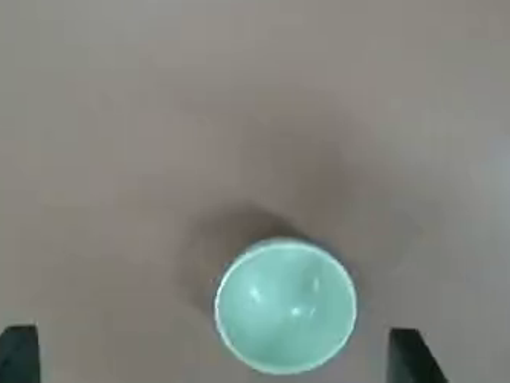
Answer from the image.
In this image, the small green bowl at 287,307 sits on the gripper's right.
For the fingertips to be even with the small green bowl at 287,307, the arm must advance 36.9 centimeters.
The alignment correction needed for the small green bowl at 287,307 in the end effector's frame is 3.8 centimeters to the right and 14.4 centimeters down.
